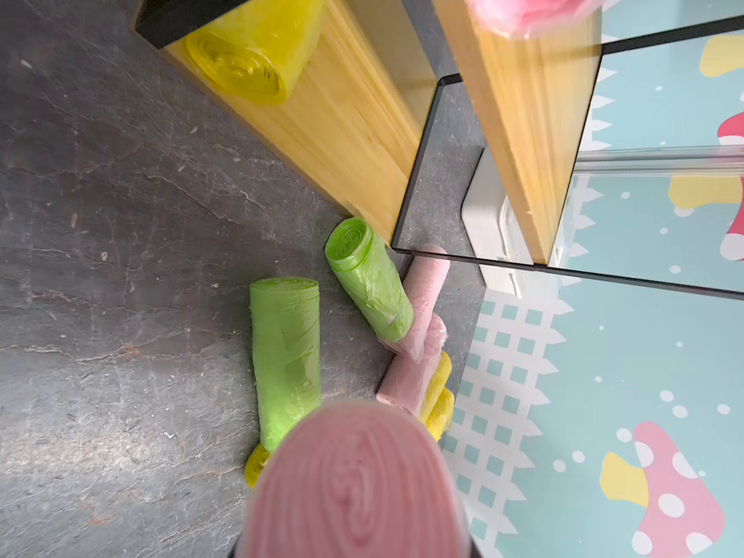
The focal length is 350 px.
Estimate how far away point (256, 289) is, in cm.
26.1
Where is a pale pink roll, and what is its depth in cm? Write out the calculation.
Position in the image: (407, 378)
Opposite edges: (399, 354), (435, 369)
Size in pixels = √((435 − 399)² + (369 − 354)²) = 39 px
Physical size ≈ 5.1 cm
Distance = focal length × physical size / size in pixels = 350 × 5.1 / 39 = 45.8 cm
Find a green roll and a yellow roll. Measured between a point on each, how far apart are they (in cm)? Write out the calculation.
Green roll: at (364, 270), depth ≈ 32.3 cm
Yellow roll: at (252, 49), depth ≈ 18.4 cm
Difference across the image ≈ 11.3 cm
Depth difference = 32.3 − 18.4 = 13.9 cm
Straight-line distance = √(difference across the image² + depth difference²) = √(11.3² + 13.9²) = 17.9 cm
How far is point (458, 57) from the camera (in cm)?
13.3
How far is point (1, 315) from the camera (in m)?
0.170
